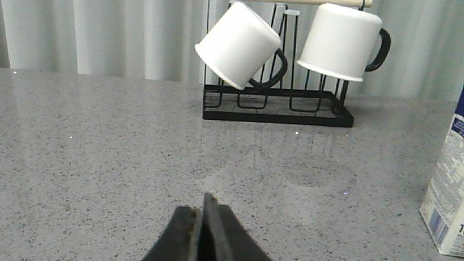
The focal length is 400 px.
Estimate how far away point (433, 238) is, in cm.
37.5
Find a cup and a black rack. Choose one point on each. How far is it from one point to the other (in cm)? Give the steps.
Cup: pixel (239, 44), depth ≈ 53.3 cm
Black rack: pixel (303, 105), depth ≈ 68.7 cm
Offset in the image plane ≈ 14.2 cm
Depth offset = 68.7 − 53.3 = 15.4 cm
Straight-line distance = √(offset in the image plane² + depth offset²) = √(14.2² + 15.4²) = 20.9 cm
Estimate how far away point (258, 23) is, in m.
0.52
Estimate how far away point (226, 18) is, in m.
0.54
